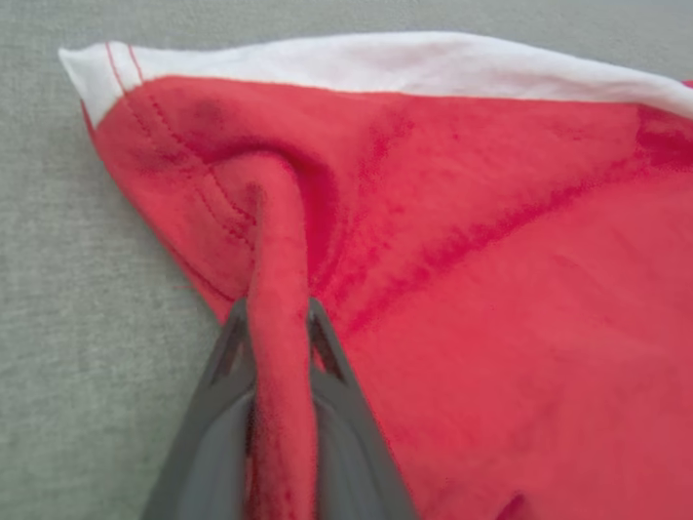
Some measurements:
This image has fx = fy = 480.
Between the surface at column 71, row 108 and the surface at column 124, row 450, which is further from where the shot was taken?
The surface at column 71, row 108
Need depth of the surface at column 441, row 385 from the camera.
About 12.2 centimeters
Depth check: which is nearer the camera, the surface at column 152, row 396 or the surface at column 597, row 478?
The surface at column 152, row 396
